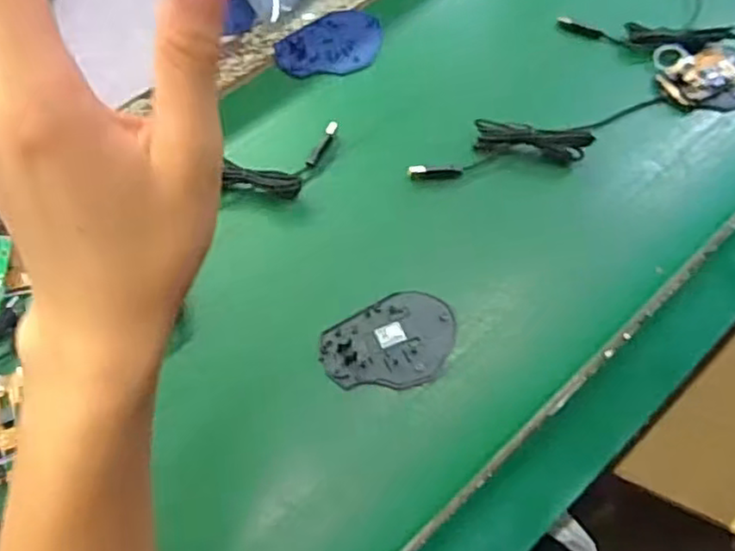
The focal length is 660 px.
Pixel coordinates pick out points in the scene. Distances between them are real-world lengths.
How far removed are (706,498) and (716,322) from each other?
7.10 inches

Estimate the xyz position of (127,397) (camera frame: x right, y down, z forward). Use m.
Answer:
(-0.084, 0.043, 0.227)

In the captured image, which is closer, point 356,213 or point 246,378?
point 246,378

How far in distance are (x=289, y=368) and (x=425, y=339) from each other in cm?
11.0

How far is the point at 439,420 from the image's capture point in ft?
1.685

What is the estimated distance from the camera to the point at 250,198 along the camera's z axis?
0.582m

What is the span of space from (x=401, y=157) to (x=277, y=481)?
301mm

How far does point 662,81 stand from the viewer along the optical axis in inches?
26.11

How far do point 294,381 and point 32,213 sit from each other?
33.1 cm

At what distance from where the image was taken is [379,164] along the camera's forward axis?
23.52 inches

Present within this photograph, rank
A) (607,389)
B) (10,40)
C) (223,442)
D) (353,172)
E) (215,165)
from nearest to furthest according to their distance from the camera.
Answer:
(10,40), (215,165), (223,442), (607,389), (353,172)

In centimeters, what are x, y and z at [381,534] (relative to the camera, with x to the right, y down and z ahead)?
(1.0, 19.0, 48.9)

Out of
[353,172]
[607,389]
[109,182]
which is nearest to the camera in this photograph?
[109,182]

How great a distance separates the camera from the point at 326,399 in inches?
20.12

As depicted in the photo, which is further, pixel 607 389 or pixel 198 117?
pixel 607 389

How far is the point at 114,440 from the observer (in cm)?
22.7

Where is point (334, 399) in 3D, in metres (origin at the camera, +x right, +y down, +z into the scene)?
(-0.026, 0.096, 0.511)

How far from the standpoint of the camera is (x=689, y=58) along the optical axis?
673 millimetres

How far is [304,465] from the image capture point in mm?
497

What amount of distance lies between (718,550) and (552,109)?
446 mm

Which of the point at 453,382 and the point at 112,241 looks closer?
the point at 112,241

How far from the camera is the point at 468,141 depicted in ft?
2.026

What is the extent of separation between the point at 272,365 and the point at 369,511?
0.130 metres
